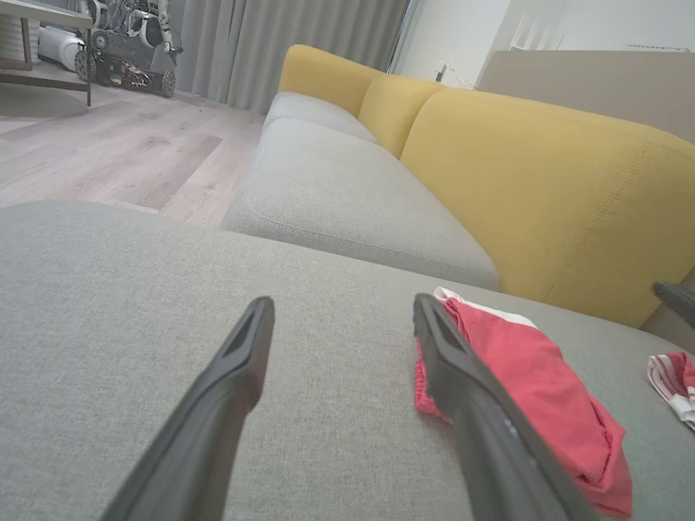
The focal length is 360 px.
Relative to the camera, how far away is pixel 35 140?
136.3 cm

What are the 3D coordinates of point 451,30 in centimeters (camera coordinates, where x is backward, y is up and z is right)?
(-219.4, 140.8, 63.3)

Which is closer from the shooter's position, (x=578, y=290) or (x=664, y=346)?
(x=664, y=346)

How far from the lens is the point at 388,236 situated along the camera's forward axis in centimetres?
66.9

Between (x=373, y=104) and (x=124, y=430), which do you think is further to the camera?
(x=373, y=104)

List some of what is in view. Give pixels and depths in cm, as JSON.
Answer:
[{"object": "wood floor", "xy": [59, 160], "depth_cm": 128.7}, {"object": "yellow backrest", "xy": [565, 187], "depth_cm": 69.1}]

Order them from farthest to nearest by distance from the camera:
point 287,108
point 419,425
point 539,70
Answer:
point 287,108
point 539,70
point 419,425

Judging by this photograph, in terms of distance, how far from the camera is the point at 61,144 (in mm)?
1411

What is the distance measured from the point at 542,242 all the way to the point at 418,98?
116.0 centimetres

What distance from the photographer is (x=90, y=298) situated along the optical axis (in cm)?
26.4

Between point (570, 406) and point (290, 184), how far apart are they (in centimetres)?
59.3

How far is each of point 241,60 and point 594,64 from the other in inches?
118.92

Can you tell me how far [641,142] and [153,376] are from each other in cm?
79.1

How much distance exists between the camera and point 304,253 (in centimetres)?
45.3

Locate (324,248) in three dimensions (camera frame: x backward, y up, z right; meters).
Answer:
(-0.625, 0.021, -0.040)

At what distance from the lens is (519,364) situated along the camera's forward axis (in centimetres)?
27.5

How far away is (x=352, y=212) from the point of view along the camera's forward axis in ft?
2.248

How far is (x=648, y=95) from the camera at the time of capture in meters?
0.909
